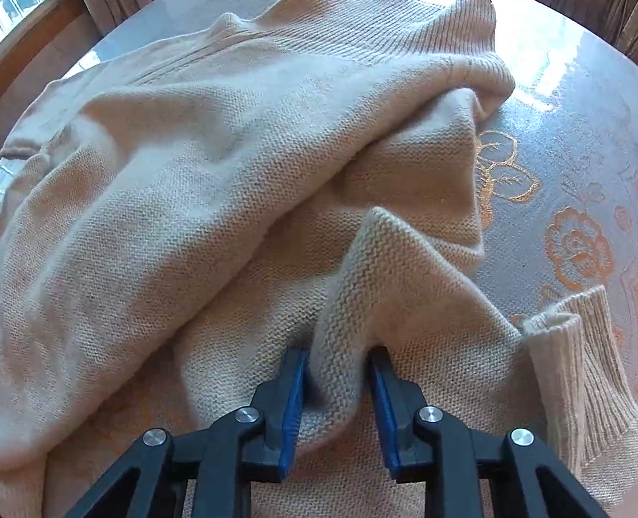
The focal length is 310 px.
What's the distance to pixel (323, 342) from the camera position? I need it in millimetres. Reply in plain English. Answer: The distance from the camera to pixel (323, 342) is 101 millimetres.
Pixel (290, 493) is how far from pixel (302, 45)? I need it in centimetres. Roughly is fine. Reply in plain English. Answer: Taking depth into account, pixel (302, 45) and pixel (290, 493) are 28 centimetres apart.
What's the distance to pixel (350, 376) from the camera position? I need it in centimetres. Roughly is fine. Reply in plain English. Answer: The camera sees pixel (350, 376) at a depth of 10 centimetres.
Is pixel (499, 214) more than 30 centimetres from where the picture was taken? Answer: No.
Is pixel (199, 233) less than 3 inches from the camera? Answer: No.
